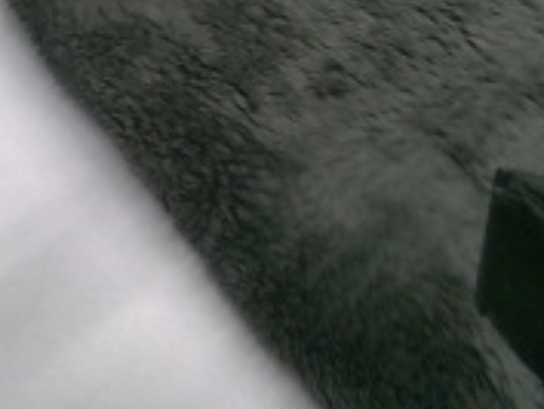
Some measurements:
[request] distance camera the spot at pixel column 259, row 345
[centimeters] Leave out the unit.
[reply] 15.7
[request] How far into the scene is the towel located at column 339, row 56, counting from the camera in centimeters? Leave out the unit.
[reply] 16.8
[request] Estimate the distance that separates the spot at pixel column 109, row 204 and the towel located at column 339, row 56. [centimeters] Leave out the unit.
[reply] 6.7
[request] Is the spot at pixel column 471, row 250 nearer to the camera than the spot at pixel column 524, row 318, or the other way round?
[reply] spot at pixel column 524, row 318
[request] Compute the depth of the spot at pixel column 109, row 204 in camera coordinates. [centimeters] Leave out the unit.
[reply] 15.4
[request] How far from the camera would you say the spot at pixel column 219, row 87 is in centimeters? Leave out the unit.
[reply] 15.5
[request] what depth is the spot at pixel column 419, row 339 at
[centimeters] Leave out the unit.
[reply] 15.5
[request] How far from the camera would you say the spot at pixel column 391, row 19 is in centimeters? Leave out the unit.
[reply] 17.6
